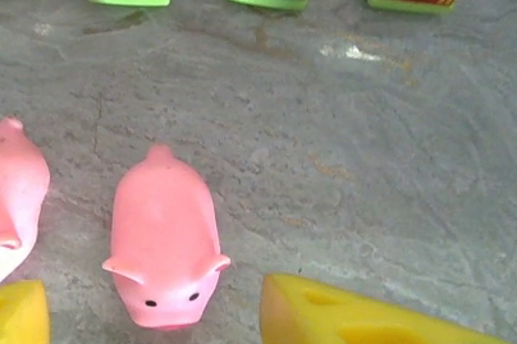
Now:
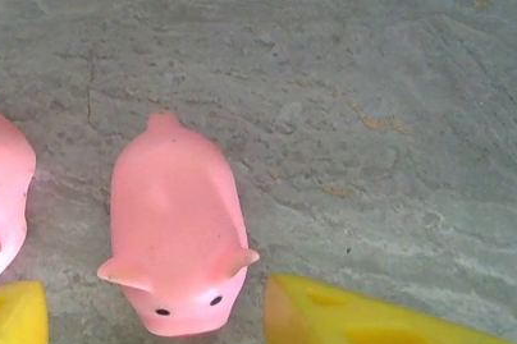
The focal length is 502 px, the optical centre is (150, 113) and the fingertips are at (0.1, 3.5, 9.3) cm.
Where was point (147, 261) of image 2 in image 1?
[142, 259]
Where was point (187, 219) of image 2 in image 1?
[175, 229]
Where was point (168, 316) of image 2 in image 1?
[154, 307]
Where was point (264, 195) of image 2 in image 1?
[234, 221]
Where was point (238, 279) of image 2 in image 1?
[212, 283]
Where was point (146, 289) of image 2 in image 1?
[139, 282]
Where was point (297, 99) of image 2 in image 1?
[265, 146]
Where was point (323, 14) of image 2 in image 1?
[289, 81]
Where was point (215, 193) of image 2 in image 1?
[199, 211]
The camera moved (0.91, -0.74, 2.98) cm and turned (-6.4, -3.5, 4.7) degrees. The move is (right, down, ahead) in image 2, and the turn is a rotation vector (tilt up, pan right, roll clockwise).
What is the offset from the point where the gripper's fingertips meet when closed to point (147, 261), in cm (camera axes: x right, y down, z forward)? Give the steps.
In image 1: (142, 259)
Lens distortion: small
Without the rotation = (142, 259) rotated by (6.4, 3.5, -4.7) degrees = (182, 199)
Shift in y = 199 - 261 = -62 px
Pixels from centre = 199 - 113 = 86 px
Depth = (focal length · move down - pixels from centre · move ahead) / shift = (502 · (-0.74) - 86 · 2.98) / (-62) = (-371.48 - 256.28) / (-62) = -627.76 / (-62) = 10.1 cm
Right of the camera = (x - centre x) · depth / focal length = (147 - 150) · 10.1 / 502 = -0.1 cm
Down from the camera = (y - centre y) · depth / focal length = (261 - 113) · 10.1 / 502 = 3.0 cm
From the fingertips = (right, down, depth) - fingertips = (-0.1, 3.0, 10.1) - (0.1, 3.5, 9.3) = (-0.2, -0.5, 0.8) cm
Would the fingertips close on that exact spot? maybe
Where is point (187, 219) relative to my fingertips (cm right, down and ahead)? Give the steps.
In image 1: (175, 229)
Lens distortion: small
Without the rotation = (175, 229) rotated by (6.4, 3.5, -4.7) degrees = (212, 168)
Shift in y = 168 - 219 = -51 px
Pixels from centre = 168 - 113 = 55 px
Depth = (focal length · move down - pixels from centre · move ahead) / shift = (502 · (-0.74) - 55 · 2.98) / (-51) = (-371.48 - 163.9) / (-51) = -535.38 / (-51) = 10.5 cm
Right of the camera = (x - centre x) · depth / focal length = (187 - 150) · 10.5 / 502 = 0.8 cm
Down from the camera = (y - centre y) · depth / focal length = (219 - 113) · 10.5 / 502 = 2.2 cm
From the fingertips = (right, down, depth) - fingertips = (0.8, 2.2, 10.5) - (0.1, 3.5, 9.3) = (0.7, -1.3, 1.2) cm
Would the fingertips close on that exact spot? no
